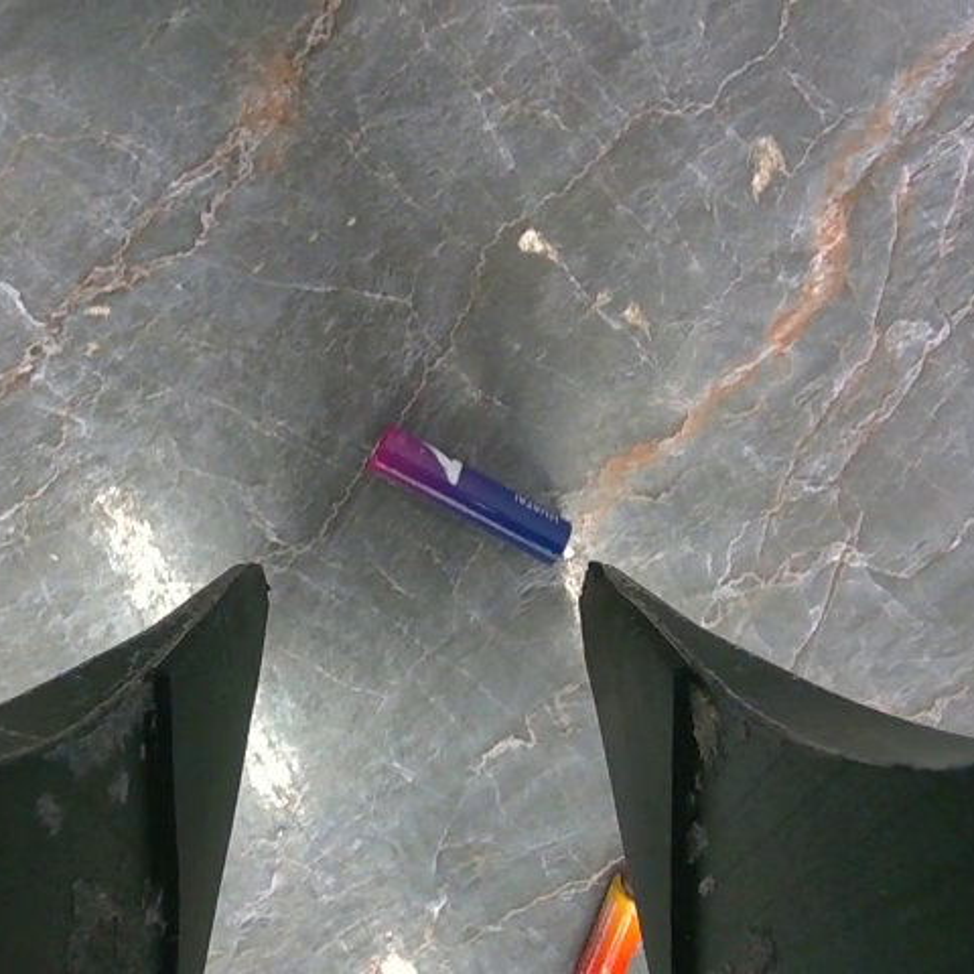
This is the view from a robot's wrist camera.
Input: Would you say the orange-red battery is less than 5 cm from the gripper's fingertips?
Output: No
